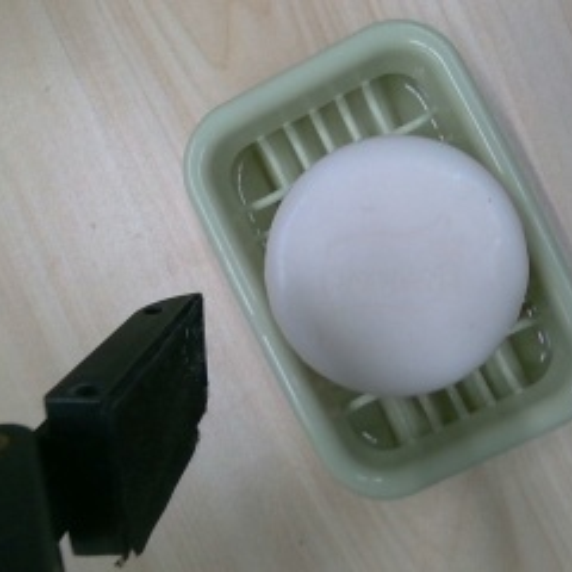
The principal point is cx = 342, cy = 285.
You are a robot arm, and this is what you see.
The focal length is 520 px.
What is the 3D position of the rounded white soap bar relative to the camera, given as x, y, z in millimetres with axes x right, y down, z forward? (13, -5, 121)
